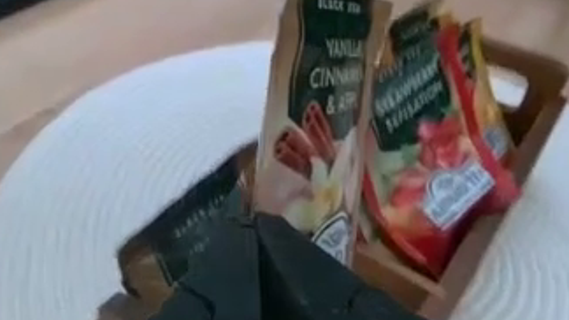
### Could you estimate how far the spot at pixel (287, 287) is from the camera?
78 millimetres

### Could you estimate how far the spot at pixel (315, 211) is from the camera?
130 millimetres

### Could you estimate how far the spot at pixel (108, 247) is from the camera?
247 millimetres

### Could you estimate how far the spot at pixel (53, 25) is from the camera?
403 millimetres

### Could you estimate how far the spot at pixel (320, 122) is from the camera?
129 millimetres

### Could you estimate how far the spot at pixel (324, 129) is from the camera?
130 millimetres

